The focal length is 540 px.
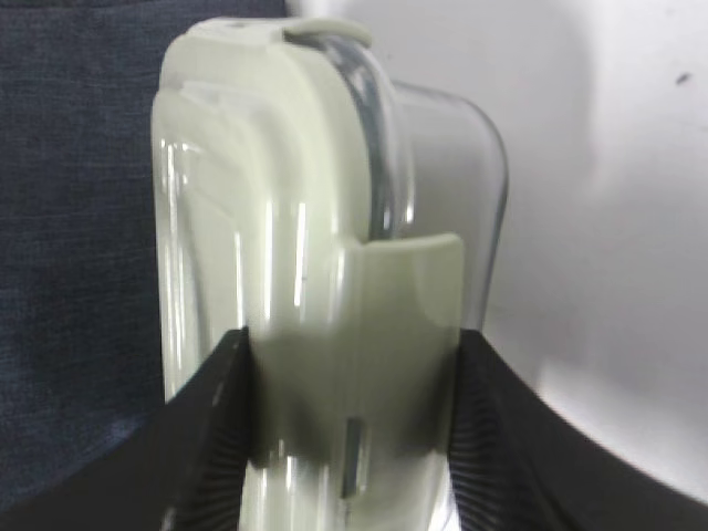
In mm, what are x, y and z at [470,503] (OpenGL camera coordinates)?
(19, -42, -90)

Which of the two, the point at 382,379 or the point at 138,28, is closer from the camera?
the point at 382,379

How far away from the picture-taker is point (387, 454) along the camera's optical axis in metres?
0.099

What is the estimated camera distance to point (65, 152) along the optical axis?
19.7cm

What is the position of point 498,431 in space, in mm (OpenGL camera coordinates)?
(20, -27, -78)

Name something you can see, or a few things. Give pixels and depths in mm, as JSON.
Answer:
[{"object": "lunch box", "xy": [278, 221], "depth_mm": 95}]

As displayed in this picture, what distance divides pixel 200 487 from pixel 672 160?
98 millimetres

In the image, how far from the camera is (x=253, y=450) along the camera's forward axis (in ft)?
0.318

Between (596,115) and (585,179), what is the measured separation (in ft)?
0.045

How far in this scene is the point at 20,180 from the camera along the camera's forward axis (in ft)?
0.618

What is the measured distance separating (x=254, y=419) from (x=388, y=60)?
0.403ft

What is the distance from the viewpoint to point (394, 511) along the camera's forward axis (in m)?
0.104

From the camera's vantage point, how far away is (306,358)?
0.095 metres

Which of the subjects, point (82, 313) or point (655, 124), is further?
point (82, 313)

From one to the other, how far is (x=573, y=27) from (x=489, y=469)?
0.093 metres

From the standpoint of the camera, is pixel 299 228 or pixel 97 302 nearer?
pixel 299 228

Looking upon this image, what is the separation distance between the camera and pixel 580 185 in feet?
0.396

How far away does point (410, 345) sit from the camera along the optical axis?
9.5 cm
